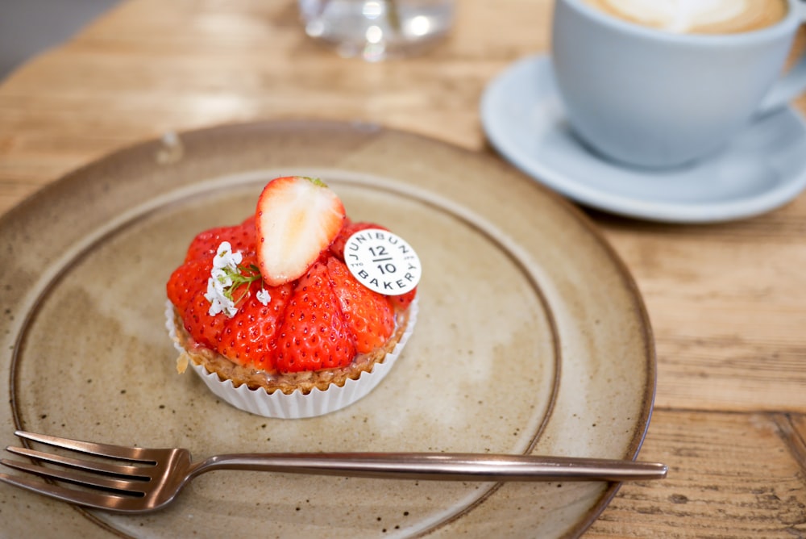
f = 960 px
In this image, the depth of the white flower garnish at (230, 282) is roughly 0.28 metres.
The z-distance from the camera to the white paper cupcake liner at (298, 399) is 0.28 metres.
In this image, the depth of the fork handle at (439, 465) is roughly 0.25 metres.
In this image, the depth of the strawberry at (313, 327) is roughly 0.28 metres.
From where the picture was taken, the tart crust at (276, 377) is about 0.29 metres away.
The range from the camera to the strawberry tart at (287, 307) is 0.28 metres.
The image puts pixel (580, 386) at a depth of 0.29 metres.
